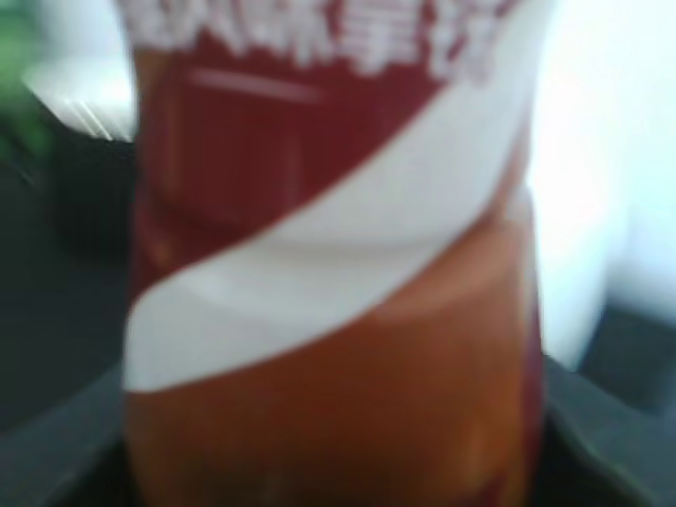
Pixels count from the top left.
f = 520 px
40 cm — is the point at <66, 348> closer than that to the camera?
yes
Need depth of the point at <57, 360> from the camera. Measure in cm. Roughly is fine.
about 21 cm
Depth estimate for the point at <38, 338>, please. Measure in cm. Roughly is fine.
about 22 cm
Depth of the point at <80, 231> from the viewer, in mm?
about 299 mm
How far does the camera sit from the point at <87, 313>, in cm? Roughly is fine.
about 24 cm
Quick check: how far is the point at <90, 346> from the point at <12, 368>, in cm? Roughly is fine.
about 3 cm
